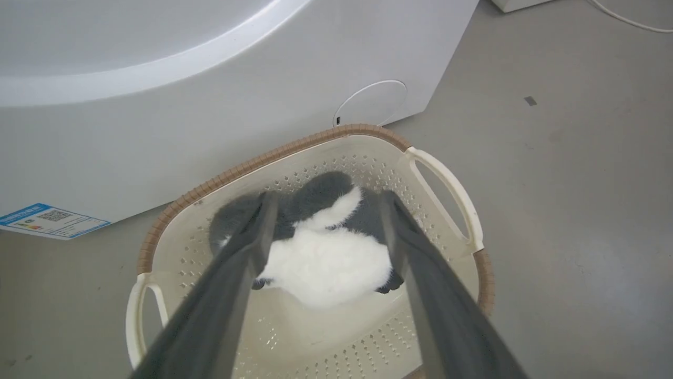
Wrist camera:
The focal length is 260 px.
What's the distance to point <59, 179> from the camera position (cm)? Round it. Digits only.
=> 26
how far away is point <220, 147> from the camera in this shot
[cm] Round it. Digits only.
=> 31
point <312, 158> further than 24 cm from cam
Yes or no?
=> yes
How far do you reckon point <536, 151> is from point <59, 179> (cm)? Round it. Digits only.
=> 66
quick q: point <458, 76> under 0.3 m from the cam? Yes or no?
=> no
